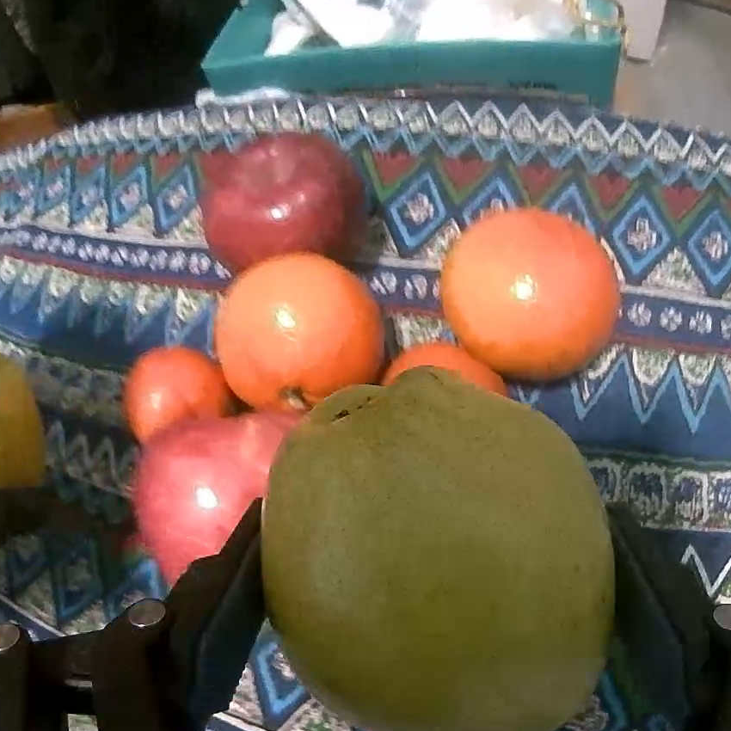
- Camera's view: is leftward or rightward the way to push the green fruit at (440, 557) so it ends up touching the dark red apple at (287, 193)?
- leftward
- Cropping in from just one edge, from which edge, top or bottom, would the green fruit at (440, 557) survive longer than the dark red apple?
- top
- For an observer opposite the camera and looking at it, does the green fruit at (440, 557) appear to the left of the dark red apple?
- yes
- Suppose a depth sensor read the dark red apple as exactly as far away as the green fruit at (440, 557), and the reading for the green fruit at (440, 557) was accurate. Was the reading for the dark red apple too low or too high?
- too low
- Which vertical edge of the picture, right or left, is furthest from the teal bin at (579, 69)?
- left
